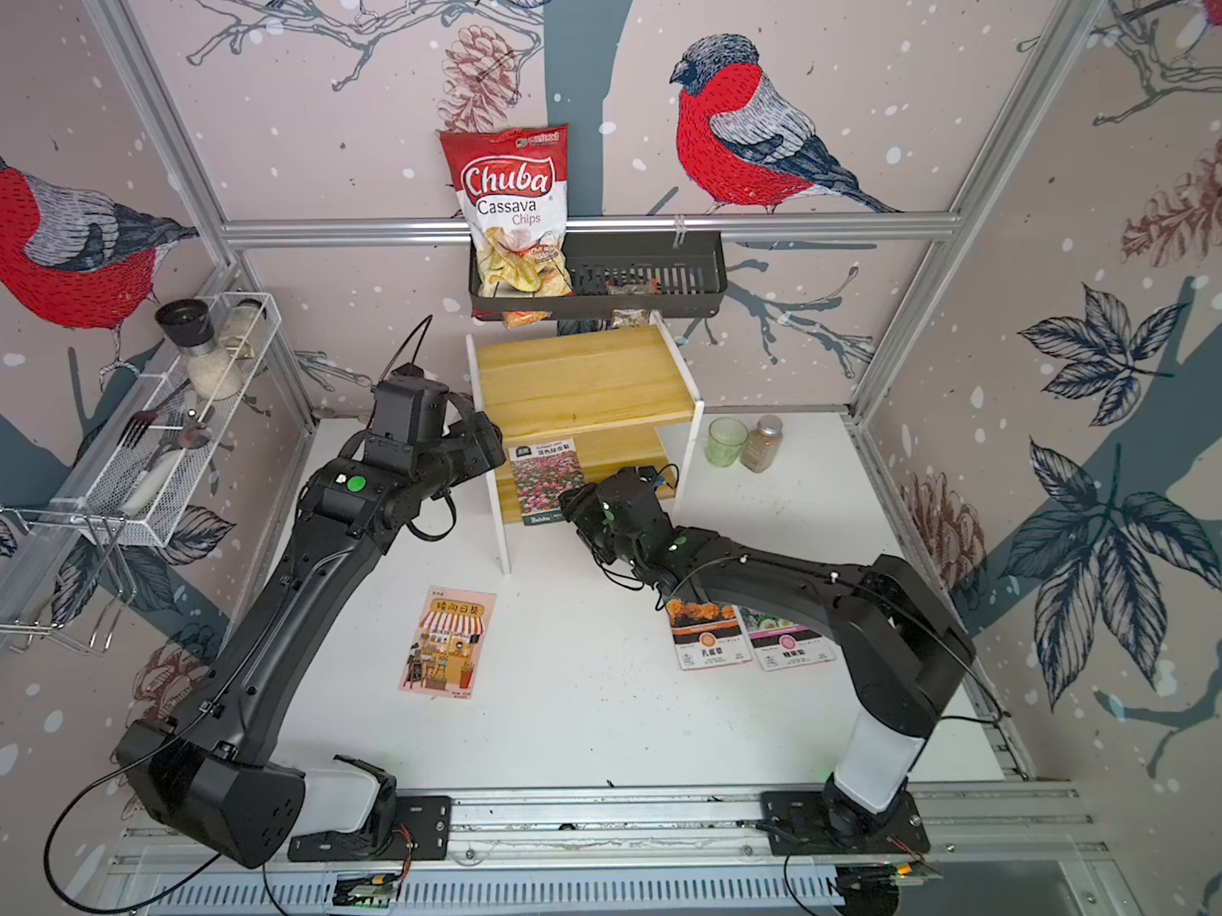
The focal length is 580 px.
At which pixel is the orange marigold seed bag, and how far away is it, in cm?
(706, 634), 92.1 cm
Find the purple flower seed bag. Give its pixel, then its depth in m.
(785, 646), 0.901 m
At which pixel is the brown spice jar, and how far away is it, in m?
(761, 446), 1.073 m
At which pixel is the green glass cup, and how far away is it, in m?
(726, 436), 1.139 m
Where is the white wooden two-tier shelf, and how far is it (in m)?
(630, 397), 0.792 m
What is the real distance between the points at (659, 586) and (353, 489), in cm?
36.5
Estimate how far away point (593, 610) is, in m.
0.95
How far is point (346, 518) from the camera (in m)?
0.48
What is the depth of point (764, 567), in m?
0.58
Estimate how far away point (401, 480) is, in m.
0.51
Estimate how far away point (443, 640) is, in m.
0.91
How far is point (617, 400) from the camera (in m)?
0.79
